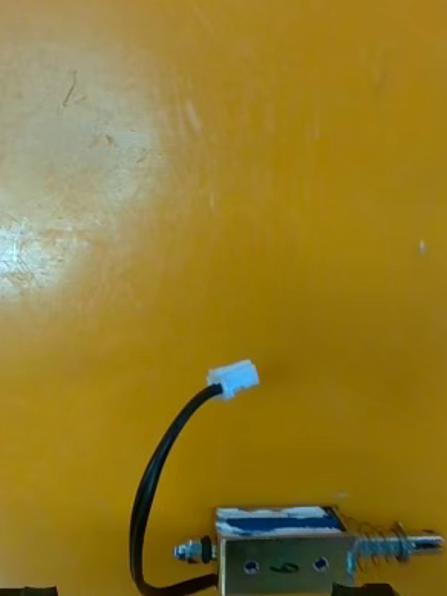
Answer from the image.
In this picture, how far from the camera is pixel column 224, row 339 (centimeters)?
~13.7 cm

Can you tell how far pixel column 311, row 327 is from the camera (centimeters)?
~14.0 cm

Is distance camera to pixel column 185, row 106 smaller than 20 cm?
Yep

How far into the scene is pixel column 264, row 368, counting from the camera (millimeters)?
~139 mm

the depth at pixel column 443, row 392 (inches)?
~5.7 in

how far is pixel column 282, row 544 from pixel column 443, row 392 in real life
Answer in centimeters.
~5.3 cm

